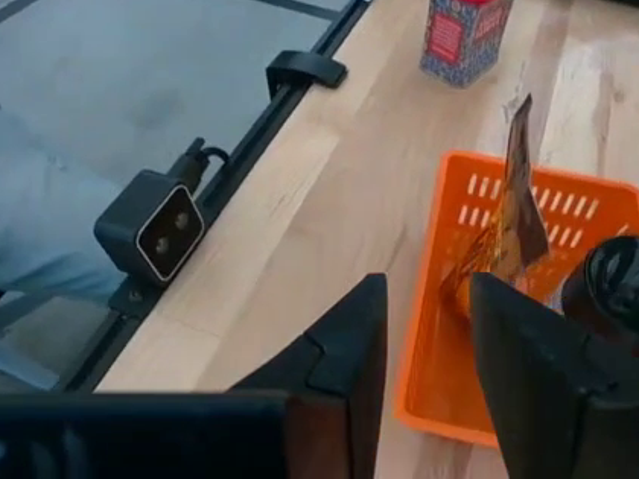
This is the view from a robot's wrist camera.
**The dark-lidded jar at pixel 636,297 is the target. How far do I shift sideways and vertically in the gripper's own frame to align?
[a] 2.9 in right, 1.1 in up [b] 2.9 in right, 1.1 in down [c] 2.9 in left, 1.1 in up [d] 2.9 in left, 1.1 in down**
[b]

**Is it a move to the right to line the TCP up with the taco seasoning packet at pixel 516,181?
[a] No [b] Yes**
[b]

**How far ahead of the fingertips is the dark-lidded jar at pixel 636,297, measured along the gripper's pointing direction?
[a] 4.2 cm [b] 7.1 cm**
[a]

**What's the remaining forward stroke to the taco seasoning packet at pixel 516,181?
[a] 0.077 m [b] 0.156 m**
[a]

